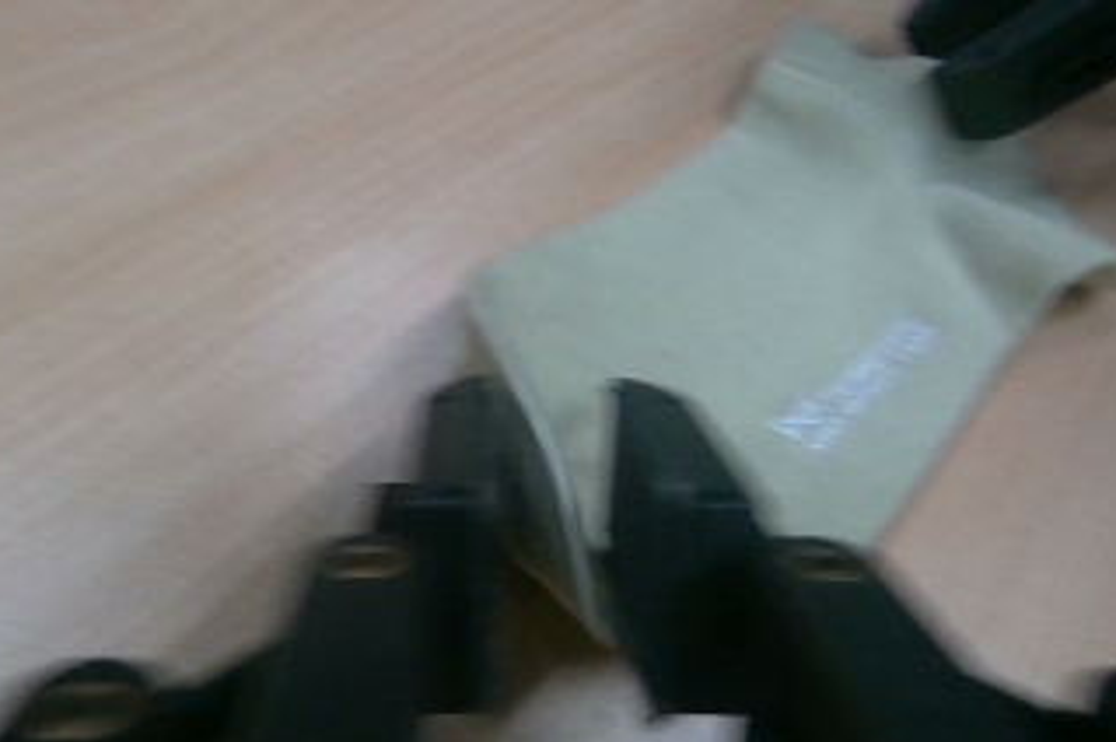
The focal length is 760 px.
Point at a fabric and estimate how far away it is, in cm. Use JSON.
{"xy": [816, 285], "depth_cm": 16.0}
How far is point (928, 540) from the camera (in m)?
0.14
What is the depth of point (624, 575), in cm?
8.6
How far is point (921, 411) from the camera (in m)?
0.15
